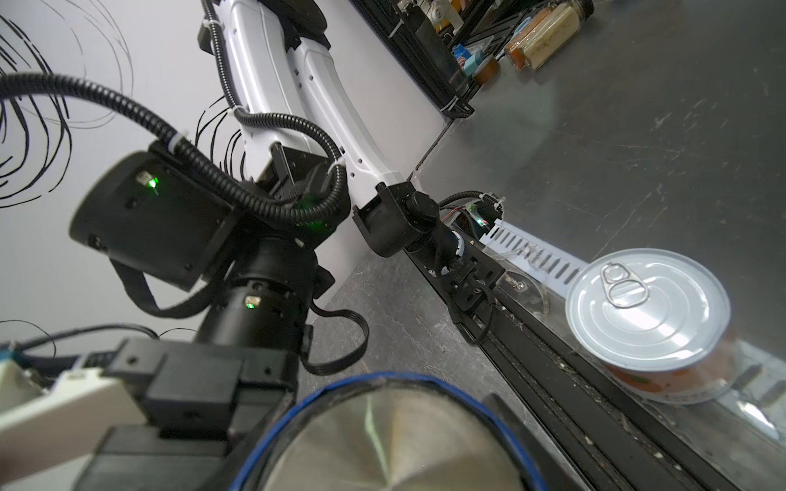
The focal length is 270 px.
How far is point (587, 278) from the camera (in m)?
0.20
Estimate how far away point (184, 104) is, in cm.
50.4
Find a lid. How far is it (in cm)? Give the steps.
Location: (648, 307)
Edges: (648, 248), (648, 370)
Span in pixels = 370 − 248 = 122 px
True span ≈ 7.3 cm
Depth = focal length × true span ÷ span in pixels = 270 × 7.3 ÷ 122 = 16.2 cm
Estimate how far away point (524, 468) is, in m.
0.06
